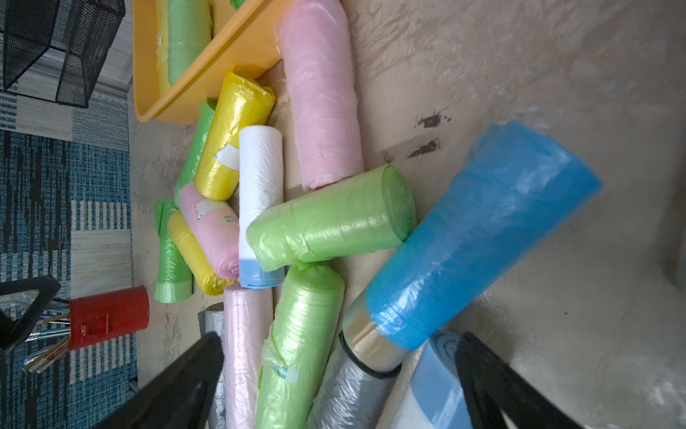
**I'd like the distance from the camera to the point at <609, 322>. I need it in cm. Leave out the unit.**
11.8

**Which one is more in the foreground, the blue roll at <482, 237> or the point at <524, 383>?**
point at <524, 383>

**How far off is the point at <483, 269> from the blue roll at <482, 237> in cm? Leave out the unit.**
1.5

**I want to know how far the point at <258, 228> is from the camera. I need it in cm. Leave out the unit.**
20.5

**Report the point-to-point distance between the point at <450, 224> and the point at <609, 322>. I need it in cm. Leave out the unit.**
8.8

